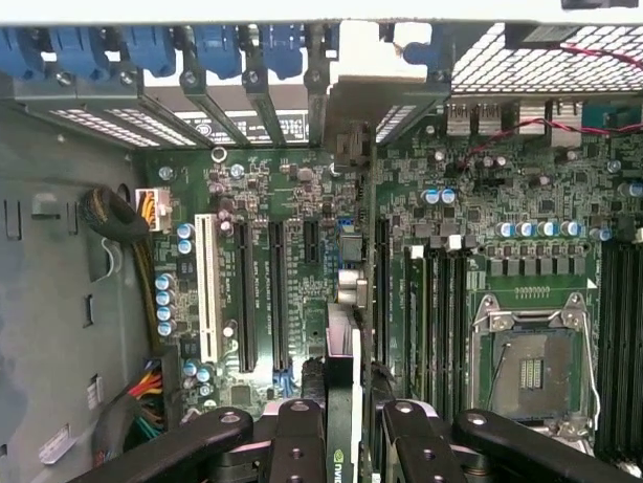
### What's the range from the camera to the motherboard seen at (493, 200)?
249 millimetres

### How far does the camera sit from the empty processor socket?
254 millimetres

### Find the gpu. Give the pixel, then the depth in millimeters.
(348, 352), 130 millimetres

